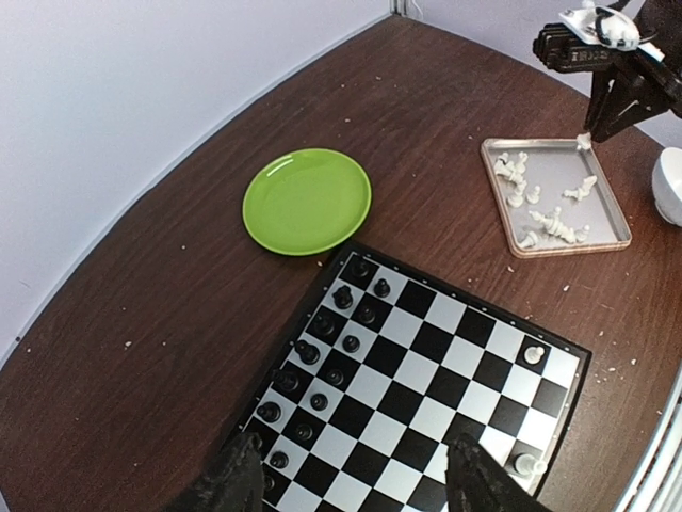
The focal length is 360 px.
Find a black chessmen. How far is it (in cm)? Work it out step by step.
Pixel: (309, 352)
Edges: (296, 341), (316, 361)
Apparent size = √((316 − 296)² + (361 − 341)²) = 28 px
Physical size ≈ 2.6 cm
Depth = focal length × physical size ÷ apparent size = 360 × 2.6 ÷ 28 = 33.4 cm
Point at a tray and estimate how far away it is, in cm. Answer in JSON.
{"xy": [557, 165], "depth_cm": 41.2}
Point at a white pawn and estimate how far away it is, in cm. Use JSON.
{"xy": [534, 196], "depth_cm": 38.8}
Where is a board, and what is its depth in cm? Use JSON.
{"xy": [437, 368], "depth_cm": 31.0}
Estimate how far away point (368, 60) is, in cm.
54.5
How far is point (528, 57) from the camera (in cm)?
55.8
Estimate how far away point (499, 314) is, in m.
0.325
